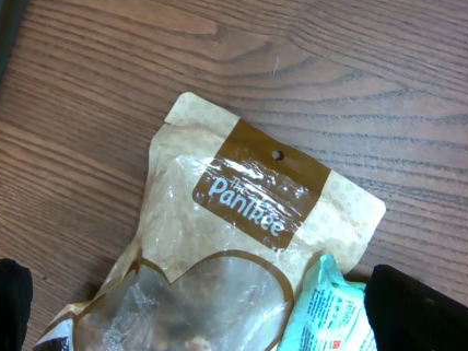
[request] If this photo were printed on clear film and viewed from the back, would the teal packet at (328, 325) be on the right or left of the tan Panitee pouch at (250, 209)?
A) left
B) right
[reply] A
[request] In the camera view, does sliding the teal packet at (328, 325) away from the tan Panitee pouch at (250, 209) mean moving it left or right?
A) right
B) left
[reply] A
